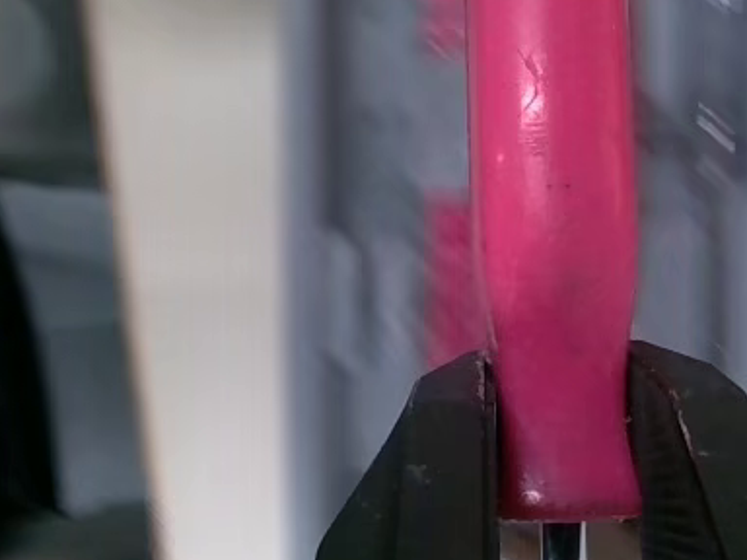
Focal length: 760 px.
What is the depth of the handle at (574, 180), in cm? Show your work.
Real size ≈ 2.0 cm
Opposite edges: (471, 184), (633, 178)
Apparent size = √((633 − 471)² + (184 − 178)²) = 162 px
Distance from the camera = focal length × real size ÷ apparent size = 760 × 2.0 ÷ 162 = 9.4 cm
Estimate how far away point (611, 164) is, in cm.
9.1
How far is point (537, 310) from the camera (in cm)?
8.9
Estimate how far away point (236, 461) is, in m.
0.202
